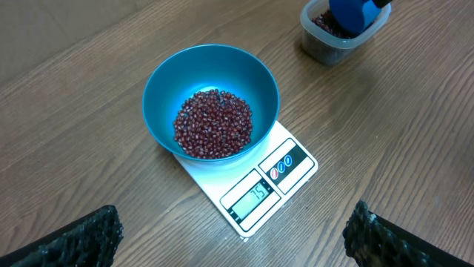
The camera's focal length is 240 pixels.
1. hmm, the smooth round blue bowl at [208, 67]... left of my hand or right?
left
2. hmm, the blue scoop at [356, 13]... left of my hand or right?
right
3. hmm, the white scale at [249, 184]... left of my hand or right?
right
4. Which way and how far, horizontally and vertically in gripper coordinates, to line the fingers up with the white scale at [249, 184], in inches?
right: 0.6 inches, down: 5.4 inches
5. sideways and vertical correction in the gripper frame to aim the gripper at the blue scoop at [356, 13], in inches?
right: 7.4 inches, up: 3.0 inches
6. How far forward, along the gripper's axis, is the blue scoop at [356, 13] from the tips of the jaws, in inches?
around 14.0 inches
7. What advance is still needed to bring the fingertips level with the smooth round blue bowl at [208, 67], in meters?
around 0.293 meters
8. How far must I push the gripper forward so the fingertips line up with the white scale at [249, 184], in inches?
around 7.8 inches
